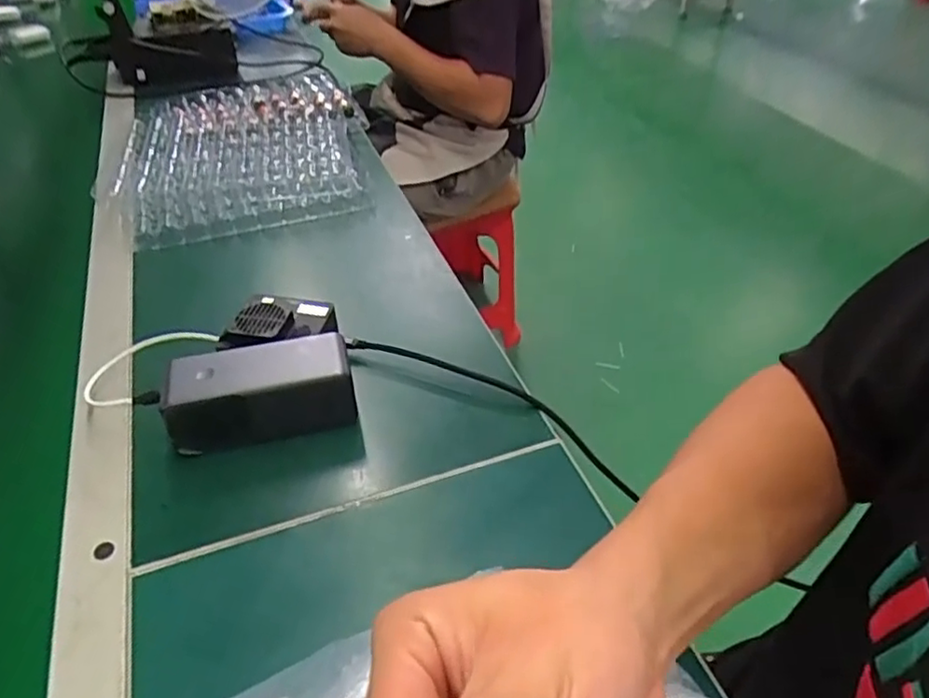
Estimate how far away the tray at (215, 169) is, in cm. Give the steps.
Edge pixels: (99, 177), (360, 131)
Physical span ≈ 33.7 cm
Apparent span = √((360 - 99)² + (177 - 131)²) = 265 px
Focal length ≈ 640 px
Depth = focal length · physical span / apparent span = 640 · 33.7 / 265 = 81.4 cm
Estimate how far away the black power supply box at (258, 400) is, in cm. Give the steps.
Edge pixels: (160, 411), (351, 377)
Physical span ≈ 14.2 cm
Apparent span = √((351 - 160)² + (411 - 377)²) = 194 px
Depth = focal length · physical span / apparent span = 640 · 14.2 / 194 = 46.8 cm
